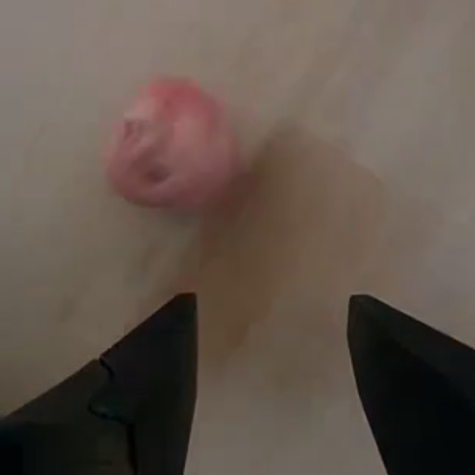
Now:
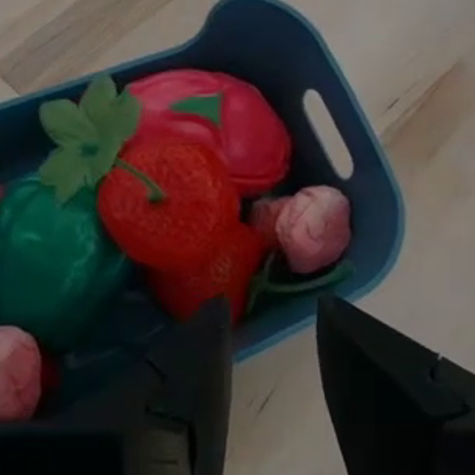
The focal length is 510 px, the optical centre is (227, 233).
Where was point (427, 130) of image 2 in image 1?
[226, 283]
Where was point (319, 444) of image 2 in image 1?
out of view
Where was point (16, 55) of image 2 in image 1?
out of view
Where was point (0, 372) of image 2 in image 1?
out of view
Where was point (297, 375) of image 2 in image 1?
out of view
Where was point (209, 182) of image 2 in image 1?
out of view
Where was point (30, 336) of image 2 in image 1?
out of view
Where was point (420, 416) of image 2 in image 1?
on the gripper
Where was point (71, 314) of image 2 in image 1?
out of view
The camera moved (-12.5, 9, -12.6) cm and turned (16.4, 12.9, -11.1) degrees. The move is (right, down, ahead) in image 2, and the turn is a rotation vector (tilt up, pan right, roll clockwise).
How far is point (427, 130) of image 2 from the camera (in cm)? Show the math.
In image 1: (226, 283)
Lens distortion: small
With the camera's turn undone = (226, 283) rotated by (-16.4, -12.9, 11.1) degrees = (79, 429)
Shift in x = 79 - 427 = -348 px
Pixels from centre = 79 - 227 = -148 px
Depth = (focal length * move right - pixels from centre * move ahead) / shift = (510 * (-12.5) - (-148) * (-12.6)) / (-348) = (-6375 - 1864.8) / (-348) = -8239.8 / (-348) = 23.7 cm
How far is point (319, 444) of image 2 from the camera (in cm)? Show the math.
In image 1: out of view, so can't triangulate
Estimated depth: about 19.7 cm
